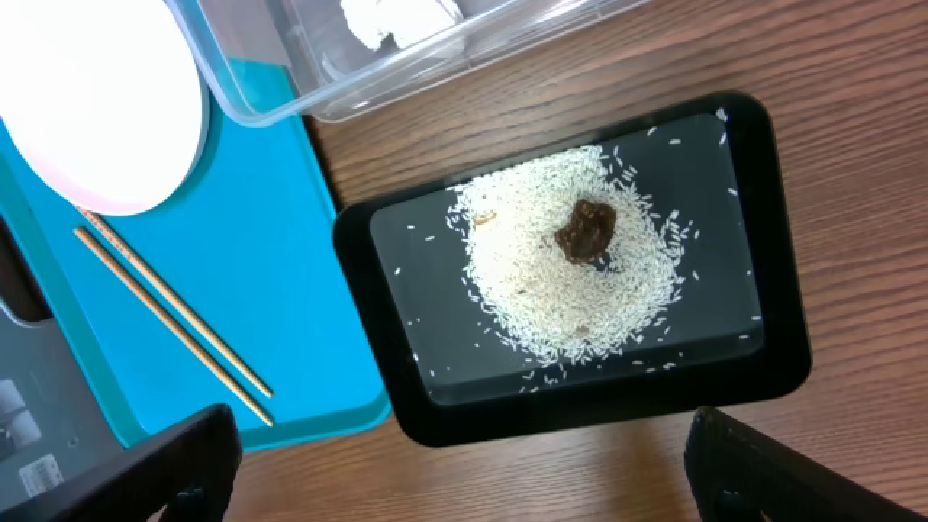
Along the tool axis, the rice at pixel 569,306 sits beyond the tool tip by 8.6in.
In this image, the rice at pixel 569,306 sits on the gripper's right.
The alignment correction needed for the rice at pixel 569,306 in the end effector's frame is 3.0in to the right and 3.8in down.
